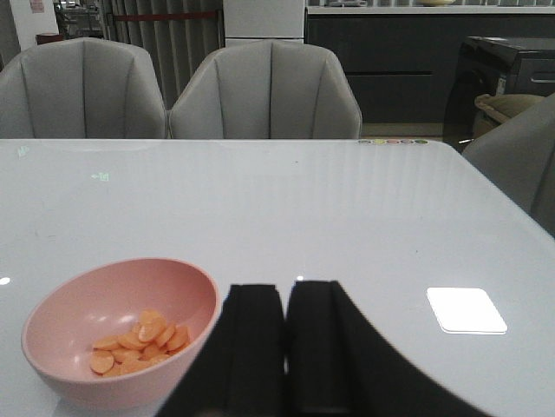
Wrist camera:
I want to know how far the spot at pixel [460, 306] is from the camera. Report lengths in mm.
402
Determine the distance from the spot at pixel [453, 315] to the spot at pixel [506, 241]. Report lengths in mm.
172
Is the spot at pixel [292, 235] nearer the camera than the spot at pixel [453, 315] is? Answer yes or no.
no
